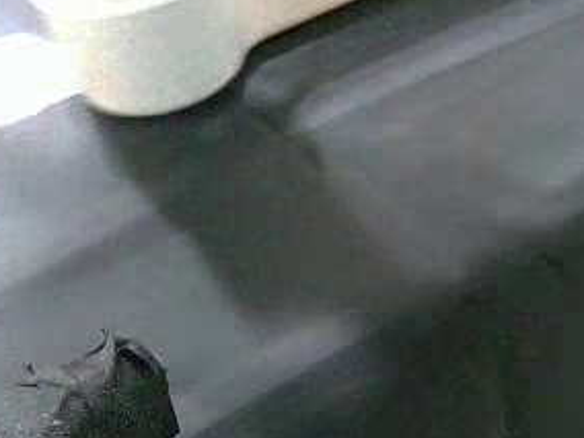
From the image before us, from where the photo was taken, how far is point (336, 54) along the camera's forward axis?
9.02 inches

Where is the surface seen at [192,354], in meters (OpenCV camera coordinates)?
(-0.019, 0.026, 0.158)

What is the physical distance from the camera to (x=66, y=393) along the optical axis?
3.29 inches

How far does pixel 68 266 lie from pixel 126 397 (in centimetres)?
9.4

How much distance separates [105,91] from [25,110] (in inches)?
0.95

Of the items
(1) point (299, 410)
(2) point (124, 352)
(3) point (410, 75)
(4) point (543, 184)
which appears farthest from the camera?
(3) point (410, 75)

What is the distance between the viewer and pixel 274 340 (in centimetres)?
15.9

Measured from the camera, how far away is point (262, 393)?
0.150m

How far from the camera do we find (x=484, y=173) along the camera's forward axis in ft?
0.612

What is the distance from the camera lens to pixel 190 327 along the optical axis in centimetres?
16.3

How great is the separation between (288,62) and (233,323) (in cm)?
9.1

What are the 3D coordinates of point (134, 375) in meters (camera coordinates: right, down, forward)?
(-0.018, 0.018, 0.097)

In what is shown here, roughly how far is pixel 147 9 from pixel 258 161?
42mm

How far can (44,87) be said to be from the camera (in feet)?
0.761

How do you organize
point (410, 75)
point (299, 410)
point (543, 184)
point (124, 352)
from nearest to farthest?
point (124, 352)
point (299, 410)
point (543, 184)
point (410, 75)

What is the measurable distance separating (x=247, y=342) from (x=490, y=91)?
0.309ft

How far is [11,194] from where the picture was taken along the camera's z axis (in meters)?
0.201

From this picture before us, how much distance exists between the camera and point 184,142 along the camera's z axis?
0.208 meters

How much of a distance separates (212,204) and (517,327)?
0.072 meters

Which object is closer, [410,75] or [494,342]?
[494,342]

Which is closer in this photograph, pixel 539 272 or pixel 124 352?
pixel 124 352

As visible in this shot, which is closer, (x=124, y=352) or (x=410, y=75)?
(x=124, y=352)

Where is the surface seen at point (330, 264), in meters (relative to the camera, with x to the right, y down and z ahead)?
(0.008, 0.009, 0.172)
